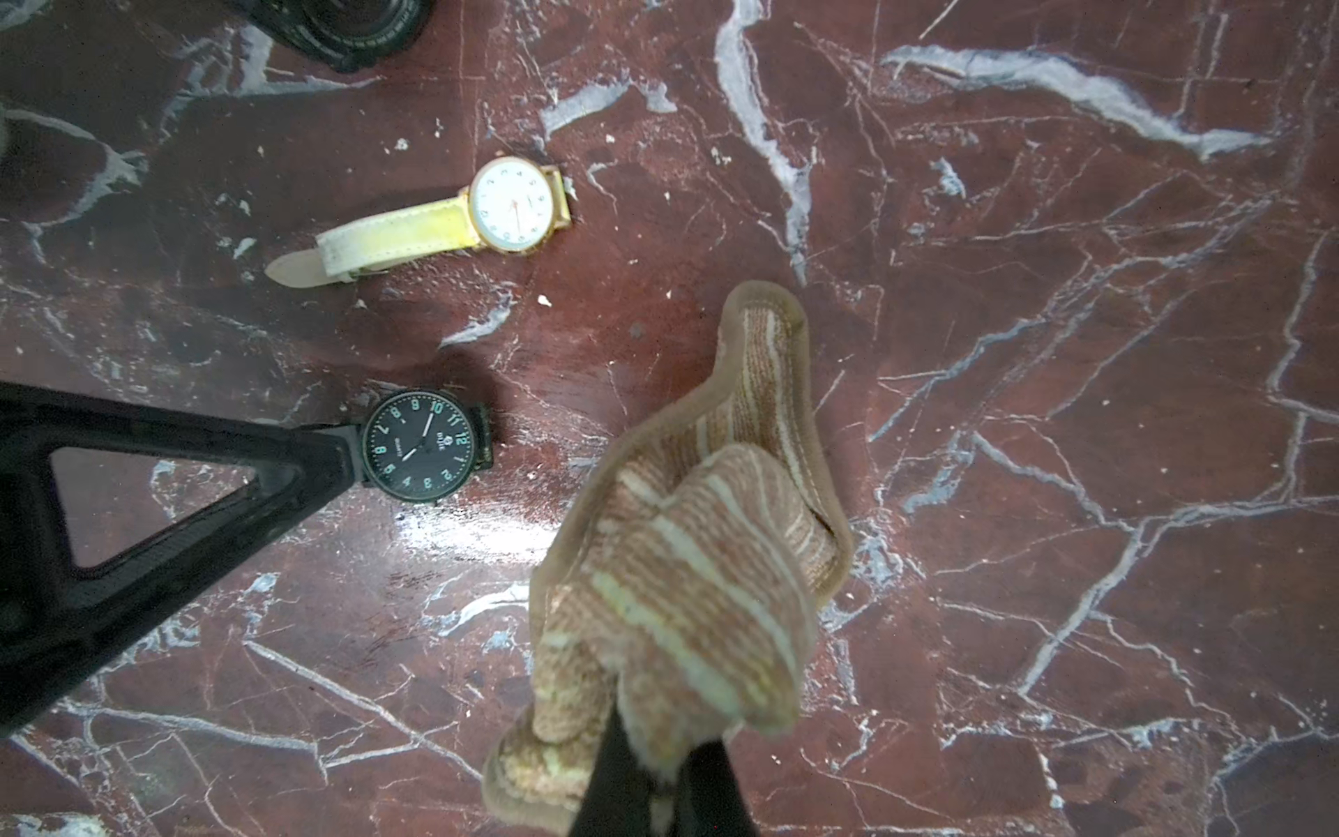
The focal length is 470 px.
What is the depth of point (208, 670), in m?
0.229
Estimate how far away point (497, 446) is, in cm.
19.7
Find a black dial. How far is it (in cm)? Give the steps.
Pixel: (420, 443)
Edges: (362, 446), (478, 446)
Span in pixels = 478 − 362 = 116 px
Real span ≈ 4.1 cm
Depth = focal length × real span / span in pixels = 470 × 4.1 / 116 = 16.6 cm
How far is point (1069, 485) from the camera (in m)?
0.184
